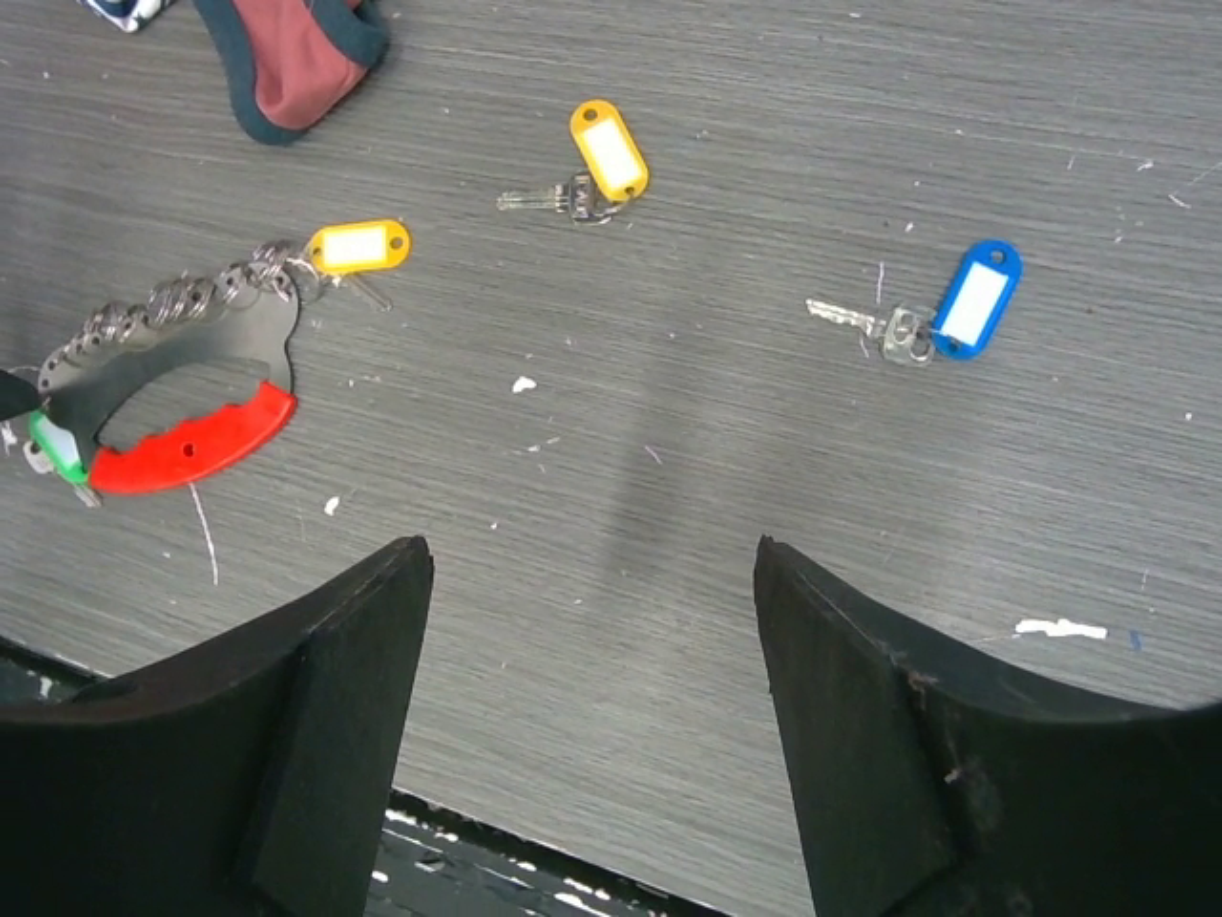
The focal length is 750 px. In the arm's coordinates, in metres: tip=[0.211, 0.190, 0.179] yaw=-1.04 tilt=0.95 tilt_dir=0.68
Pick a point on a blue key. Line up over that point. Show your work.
Blue key: at (970, 298)
Where the gripper would land: (681, 534)
Error right in the image ≈ 0.114 m
Error up in the image ≈ 0.090 m
Image right, in the arm's axes = (cos(yaw), sin(yaw)) = (cos(-1.04), sin(-1.04)) = (0.506, -0.862)
Image up, in the arm's axes = (-sin(yaw), cos(yaw)) = (0.862, 0.506)
Move = error right × image right + error up × image up = 0.114 × (0.506, -0.862) + 0.090 × (0.862, 0.506) = (0.135, -0.053) m
New position = tip + move = (0.211, 0.190) + (0.135, -0.053) = (0.346, 0.137) m
Distance to move = √(0.135² + (-0.053)²) = 0.145 m
Lined up before moving (within 0.02 m)? 0.145 ≥ 0.02, so no
